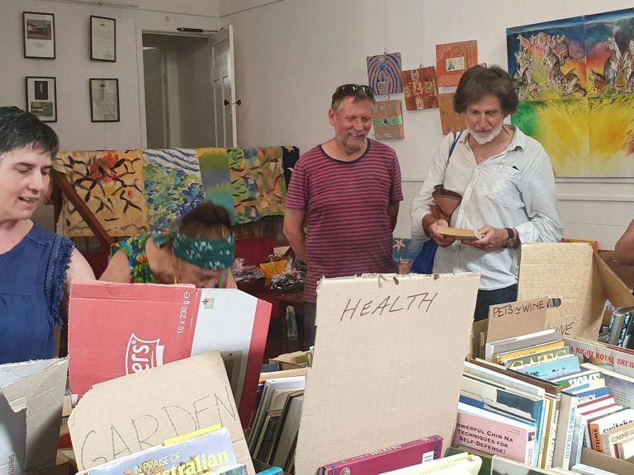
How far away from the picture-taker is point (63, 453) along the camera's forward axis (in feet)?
4.66

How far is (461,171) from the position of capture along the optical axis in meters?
2.85

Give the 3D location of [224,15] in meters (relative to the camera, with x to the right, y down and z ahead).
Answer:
(-1.06, -2.55, 8.24)

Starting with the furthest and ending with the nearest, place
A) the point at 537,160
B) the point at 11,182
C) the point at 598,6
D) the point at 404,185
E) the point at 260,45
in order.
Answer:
the point at 260,45, the point at 404,185, the point at 598,6, the point at 537,160, the point at 11,182

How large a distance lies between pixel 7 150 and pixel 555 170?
12.9 ft

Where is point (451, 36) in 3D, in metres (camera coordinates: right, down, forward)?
(1.03, -1.55, 5.54)

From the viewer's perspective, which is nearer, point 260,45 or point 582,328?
point 582,328

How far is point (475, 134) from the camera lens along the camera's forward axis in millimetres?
2811

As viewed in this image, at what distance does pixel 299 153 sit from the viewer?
285 inches

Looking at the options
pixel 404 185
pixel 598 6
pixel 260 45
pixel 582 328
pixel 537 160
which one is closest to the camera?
pixel 582 328

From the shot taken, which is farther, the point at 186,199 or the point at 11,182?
the point at 186,199

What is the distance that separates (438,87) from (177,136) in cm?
501

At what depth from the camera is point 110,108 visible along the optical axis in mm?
7551

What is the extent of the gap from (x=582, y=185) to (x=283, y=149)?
10.7ft

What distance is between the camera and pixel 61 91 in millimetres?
7258

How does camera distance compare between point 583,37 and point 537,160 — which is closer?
point 537,160

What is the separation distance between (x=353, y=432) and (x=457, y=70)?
15.0 ft

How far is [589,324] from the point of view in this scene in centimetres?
222

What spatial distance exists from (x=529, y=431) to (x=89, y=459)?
0.82 metres

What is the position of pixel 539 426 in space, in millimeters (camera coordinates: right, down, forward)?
(453, 385, 1464)

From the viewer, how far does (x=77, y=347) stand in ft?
4.45

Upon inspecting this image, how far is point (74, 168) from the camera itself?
20.0 feet

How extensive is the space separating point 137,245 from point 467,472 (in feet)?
3.89
